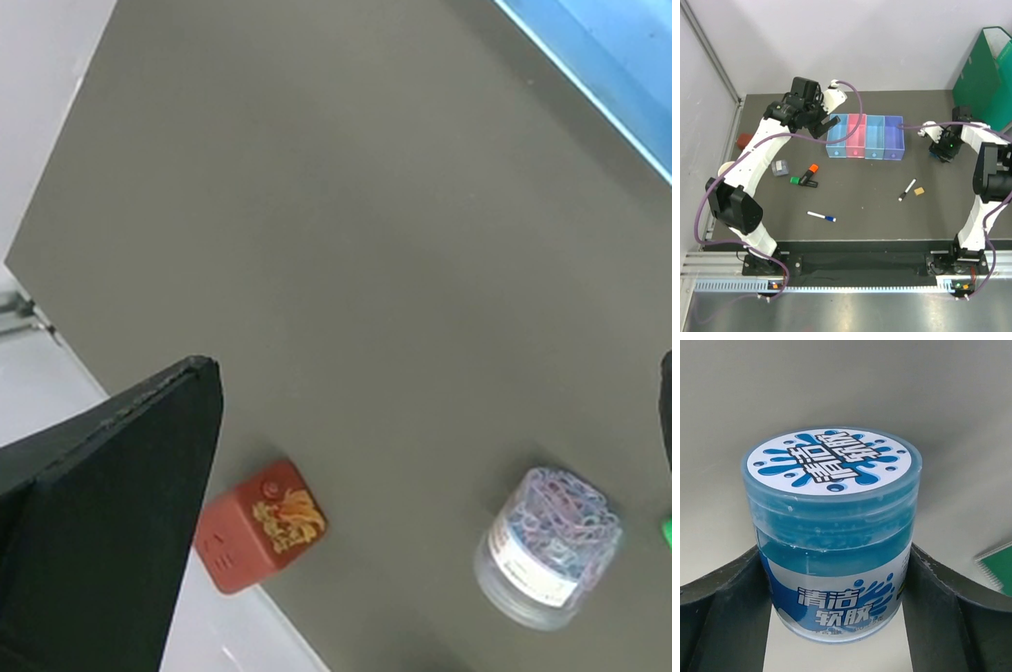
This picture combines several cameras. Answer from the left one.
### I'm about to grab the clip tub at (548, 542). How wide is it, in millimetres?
56 mm.

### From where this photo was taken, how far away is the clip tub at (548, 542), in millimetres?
362 mm.

